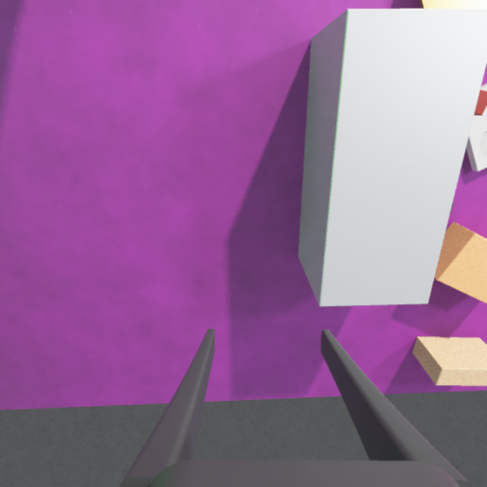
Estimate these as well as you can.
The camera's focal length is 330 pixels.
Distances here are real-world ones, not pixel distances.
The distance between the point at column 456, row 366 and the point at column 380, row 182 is 284mm.
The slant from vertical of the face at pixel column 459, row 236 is 0°.
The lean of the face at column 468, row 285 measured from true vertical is 90°.
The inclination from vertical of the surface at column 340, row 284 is 90°.
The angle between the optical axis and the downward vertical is 23°.
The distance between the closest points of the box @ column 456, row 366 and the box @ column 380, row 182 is 141mm.
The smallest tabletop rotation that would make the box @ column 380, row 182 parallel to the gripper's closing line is 90°.
